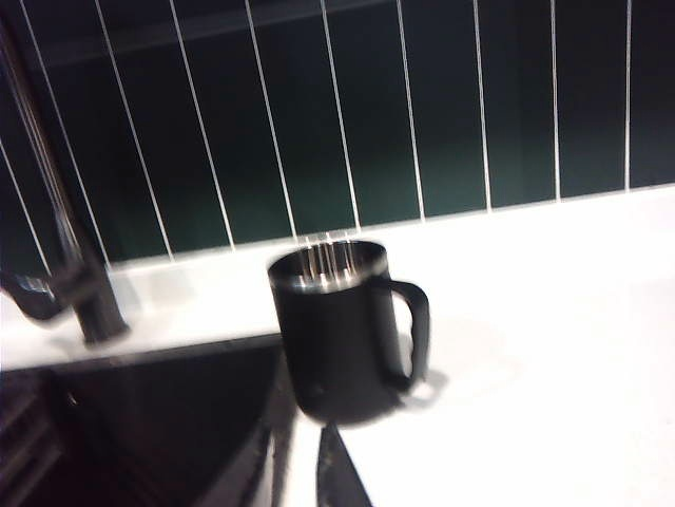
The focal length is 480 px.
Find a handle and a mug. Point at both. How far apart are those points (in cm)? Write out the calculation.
Handle: pixel (411, 293), depth ≈ 29.3 cm
Mug: pixel (331, 287), depth ≈ 29.6 cm
Offset in the image plane ≈ 4.9 cm
Depth offset = 29.6 − 29.3 = 0.3 cm
Total distance = √(offset in the image plane² + depth offset²) = √(4.9² + 0.3²) = 4.9 cm
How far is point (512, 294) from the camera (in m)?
0.475
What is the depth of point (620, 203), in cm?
53.9
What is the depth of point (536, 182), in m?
0.550
